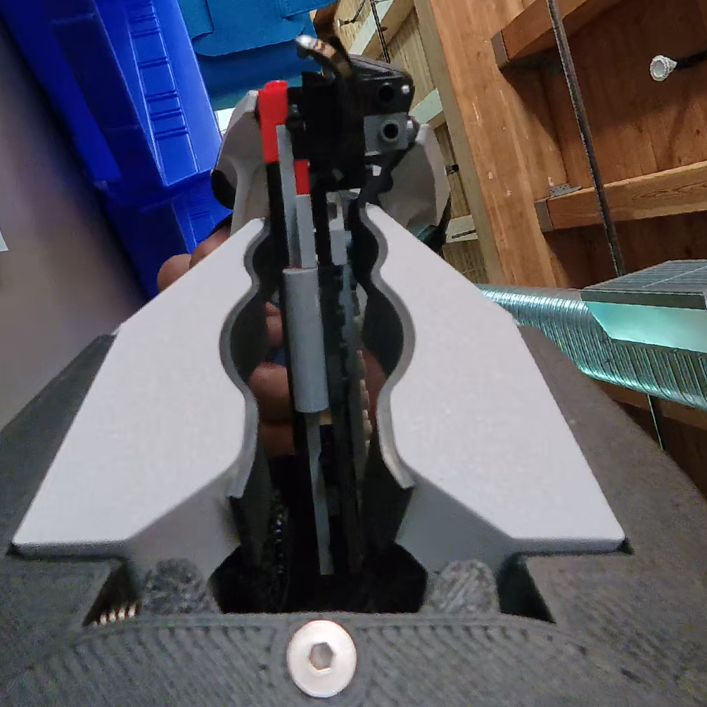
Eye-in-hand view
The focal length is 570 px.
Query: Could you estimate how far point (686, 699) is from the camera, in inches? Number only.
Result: 2.3
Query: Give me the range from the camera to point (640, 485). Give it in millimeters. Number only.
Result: 75
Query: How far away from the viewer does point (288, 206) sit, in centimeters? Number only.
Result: 11.9
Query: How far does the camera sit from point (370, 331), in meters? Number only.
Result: 0.109
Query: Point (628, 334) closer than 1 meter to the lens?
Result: no
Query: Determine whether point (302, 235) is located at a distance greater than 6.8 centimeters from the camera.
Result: yes
